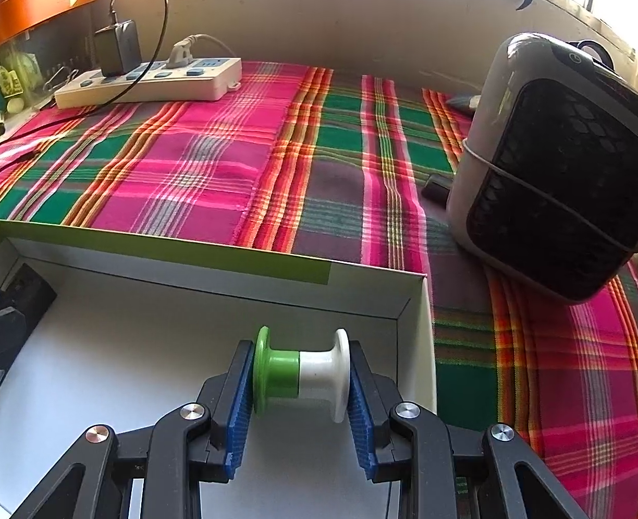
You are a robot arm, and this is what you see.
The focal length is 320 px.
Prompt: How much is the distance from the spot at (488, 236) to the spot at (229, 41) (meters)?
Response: ~0.457 meters

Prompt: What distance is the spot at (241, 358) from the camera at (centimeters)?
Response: It's roughly 9.9 centimeters from the lens.

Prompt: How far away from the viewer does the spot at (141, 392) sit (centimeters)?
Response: I'd say 11.0 centimeters.

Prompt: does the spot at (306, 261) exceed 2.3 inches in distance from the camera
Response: yes

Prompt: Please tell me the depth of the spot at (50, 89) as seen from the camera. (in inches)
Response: The depth is 13.0 inches.

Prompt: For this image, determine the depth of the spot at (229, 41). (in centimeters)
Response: Somewhere near 39.3 centimeters.

